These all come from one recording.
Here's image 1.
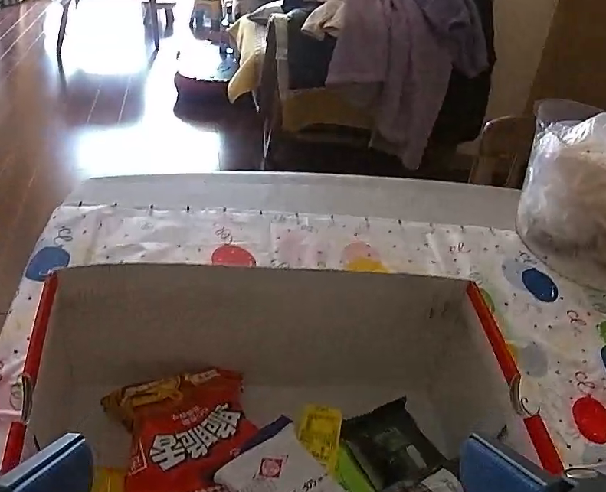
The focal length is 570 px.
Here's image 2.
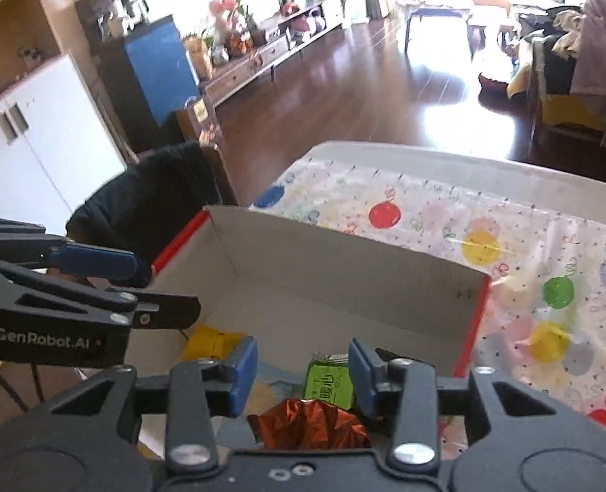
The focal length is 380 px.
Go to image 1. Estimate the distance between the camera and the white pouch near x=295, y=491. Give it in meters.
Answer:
0.30 m
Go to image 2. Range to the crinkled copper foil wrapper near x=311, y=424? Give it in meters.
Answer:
0.24 m
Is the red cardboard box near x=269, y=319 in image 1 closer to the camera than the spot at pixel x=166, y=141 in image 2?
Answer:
Yes
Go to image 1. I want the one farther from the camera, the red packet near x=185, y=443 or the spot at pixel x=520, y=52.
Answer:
The spot at pixel x=520, y=52
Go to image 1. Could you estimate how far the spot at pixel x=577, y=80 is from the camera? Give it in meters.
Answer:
2.29 m
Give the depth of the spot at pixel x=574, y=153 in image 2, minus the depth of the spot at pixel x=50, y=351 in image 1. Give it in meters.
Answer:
1.24 m
